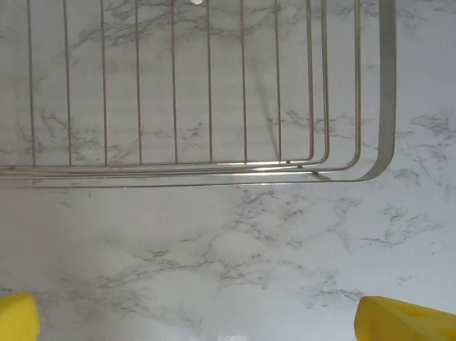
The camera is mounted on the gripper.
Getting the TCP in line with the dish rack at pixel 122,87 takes seven centimetres left and three centimetres up.
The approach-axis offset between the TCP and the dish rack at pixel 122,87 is twenty-four centimetres.
